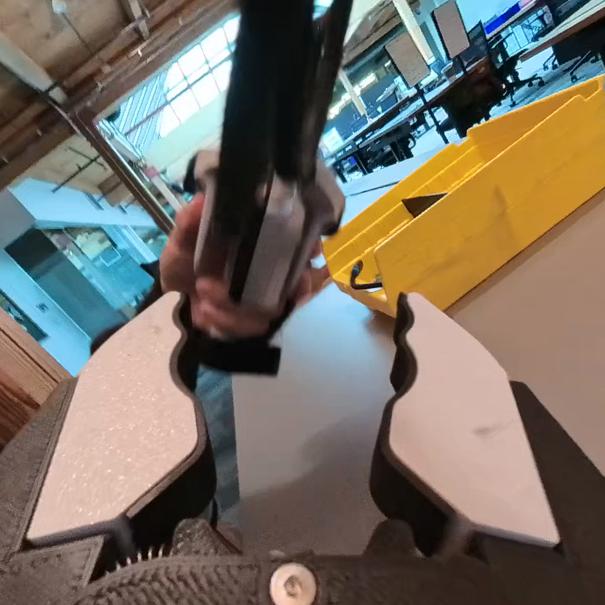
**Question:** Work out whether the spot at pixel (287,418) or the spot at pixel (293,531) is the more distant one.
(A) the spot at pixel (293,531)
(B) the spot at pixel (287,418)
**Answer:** (B) the spot at pixel (287,418)

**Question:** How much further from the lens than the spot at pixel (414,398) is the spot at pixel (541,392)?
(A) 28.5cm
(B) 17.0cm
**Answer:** (B) 17.0cm

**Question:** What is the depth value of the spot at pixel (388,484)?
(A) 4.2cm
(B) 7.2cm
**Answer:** (B) 7.2cm

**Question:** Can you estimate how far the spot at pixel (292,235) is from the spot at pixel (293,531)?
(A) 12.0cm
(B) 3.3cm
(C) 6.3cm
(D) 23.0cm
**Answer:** (D) 23.0cm

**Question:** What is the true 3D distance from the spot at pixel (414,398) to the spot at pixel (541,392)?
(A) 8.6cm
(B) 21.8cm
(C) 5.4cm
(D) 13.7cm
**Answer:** (B) 21.8cm

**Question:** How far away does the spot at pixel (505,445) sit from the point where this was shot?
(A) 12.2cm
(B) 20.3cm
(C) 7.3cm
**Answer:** (C) 7.3cm

